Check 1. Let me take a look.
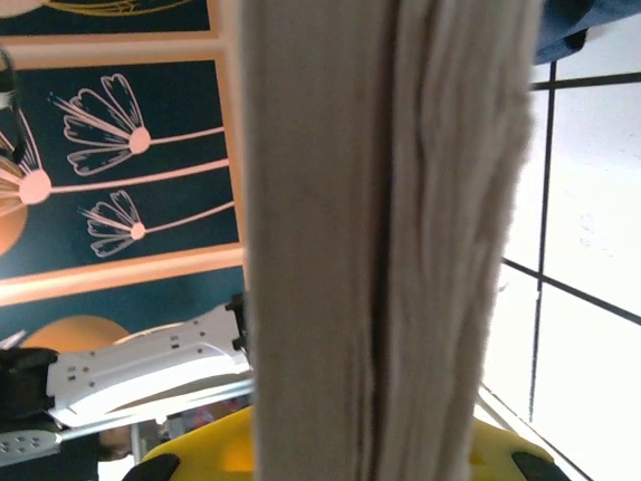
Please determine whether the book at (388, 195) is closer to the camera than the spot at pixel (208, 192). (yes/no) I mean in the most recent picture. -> yes
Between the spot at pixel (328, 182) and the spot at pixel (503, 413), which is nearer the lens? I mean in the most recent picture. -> spot at pixel (328, 182)
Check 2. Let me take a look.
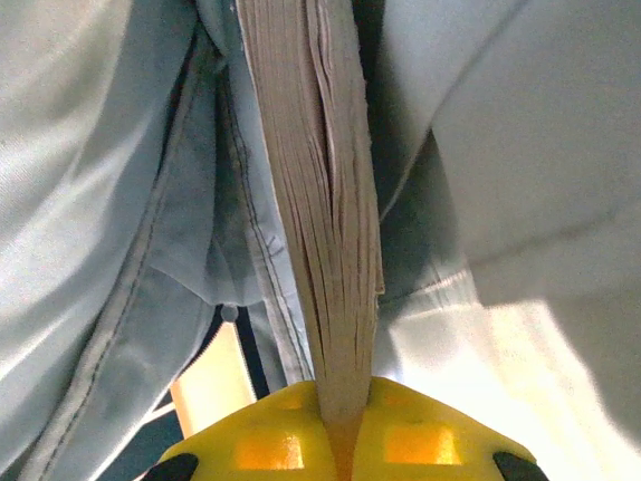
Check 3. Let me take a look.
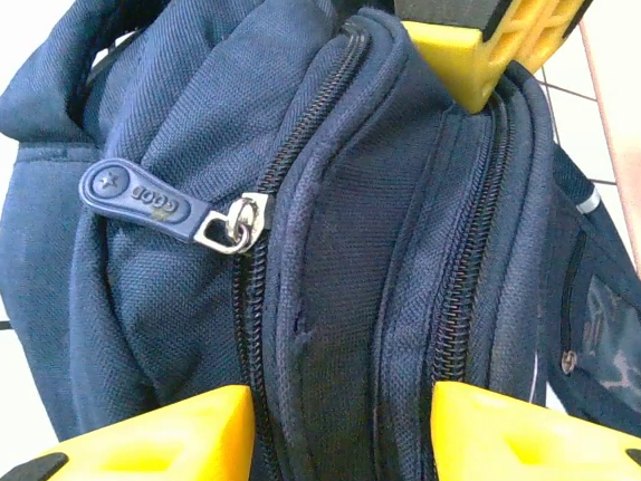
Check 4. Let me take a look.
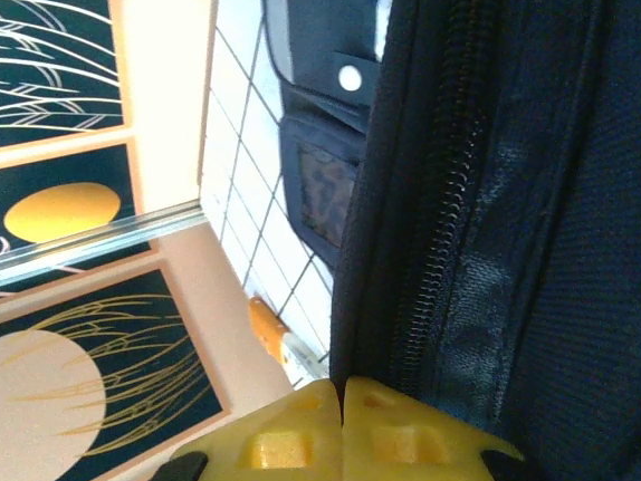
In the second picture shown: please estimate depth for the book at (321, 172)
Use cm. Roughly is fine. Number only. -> 8
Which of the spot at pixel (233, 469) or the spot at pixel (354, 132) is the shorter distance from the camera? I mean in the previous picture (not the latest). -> spot at pixel (233, 469)
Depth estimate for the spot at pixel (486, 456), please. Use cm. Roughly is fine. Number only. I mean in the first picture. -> 6
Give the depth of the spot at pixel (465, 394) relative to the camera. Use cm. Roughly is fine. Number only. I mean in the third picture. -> 8
